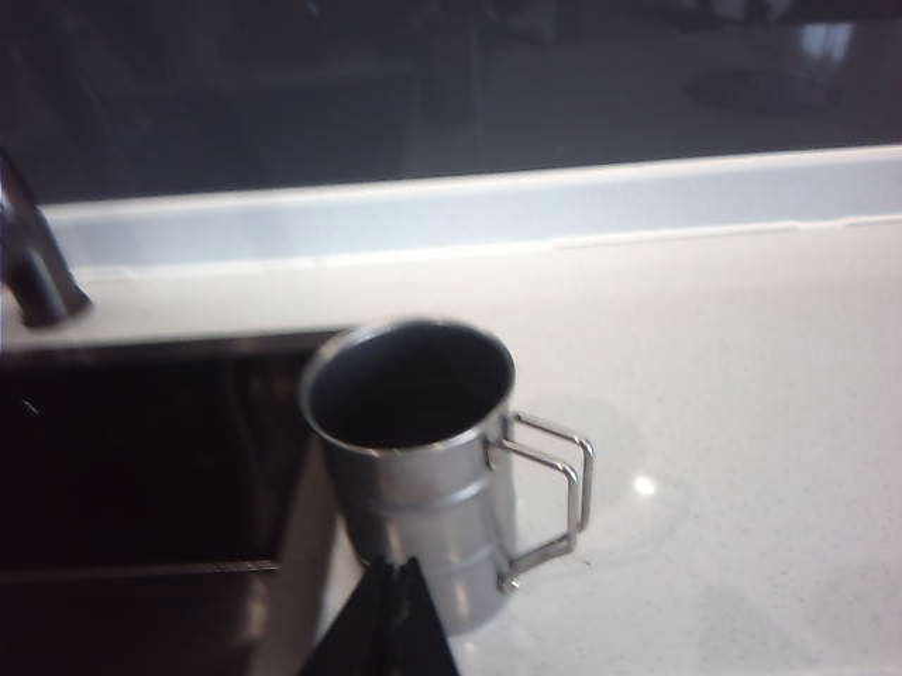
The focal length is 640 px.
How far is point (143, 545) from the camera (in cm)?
42.3
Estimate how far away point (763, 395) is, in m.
0.356
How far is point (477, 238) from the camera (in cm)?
51.7
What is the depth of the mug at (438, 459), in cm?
26.6
